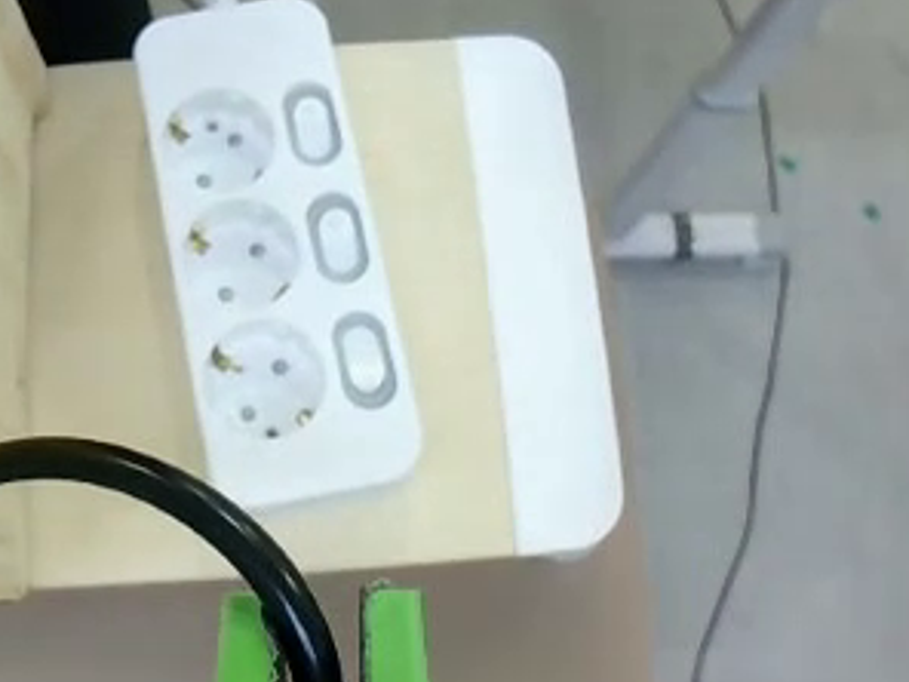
From where this photo was taken, how far away is the white power strip at (308, 413)? (in centimetres) 34.6
Find the true width of the white power strip at (308, 413). (in centimetres) 6.7
